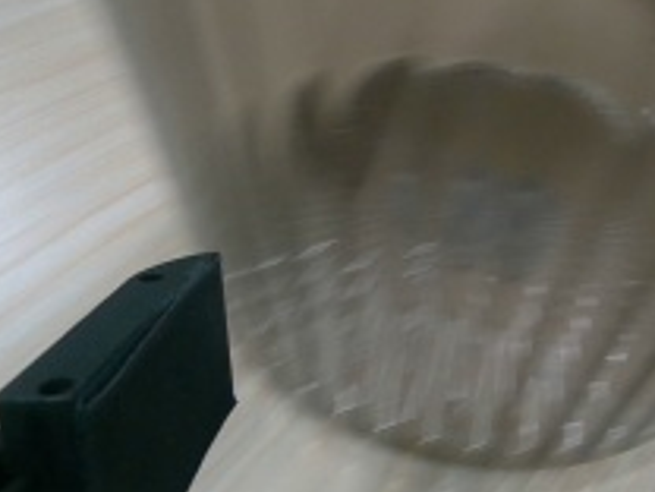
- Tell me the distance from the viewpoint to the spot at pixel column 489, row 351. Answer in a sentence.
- Seen from the camera, the spot at pixel column 489, row 351 lies at a depth of 0.171 m.
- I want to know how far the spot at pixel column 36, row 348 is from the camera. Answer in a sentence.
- The range from the camera to the spot at pixel column 36, row 348 is 0.192 m.
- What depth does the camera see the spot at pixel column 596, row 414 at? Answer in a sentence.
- From the viewpoint of this photo, the spot at pixel column 596, row 414 is 0.160 m away.
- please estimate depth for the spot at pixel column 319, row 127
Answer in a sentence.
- The estimated depth of the spot at pixel column 319, row 127 from the camera is 0.221 m.
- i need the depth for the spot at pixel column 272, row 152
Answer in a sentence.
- In camera coordinates, the spot at pixel column 272, row 152 has a depth of 0.219 m.
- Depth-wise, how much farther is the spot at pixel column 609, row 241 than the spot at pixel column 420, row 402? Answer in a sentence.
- The front-to-back separation from the spot at pixel column 420, row 402 back to the spot at pixel column 609, row 241 is 0.027 m.
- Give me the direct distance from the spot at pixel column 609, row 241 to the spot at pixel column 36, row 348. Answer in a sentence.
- Going straight from the spot at pixel column 609, row 241 to the spot at pixel column 36, row 348 covers 0.160 m.
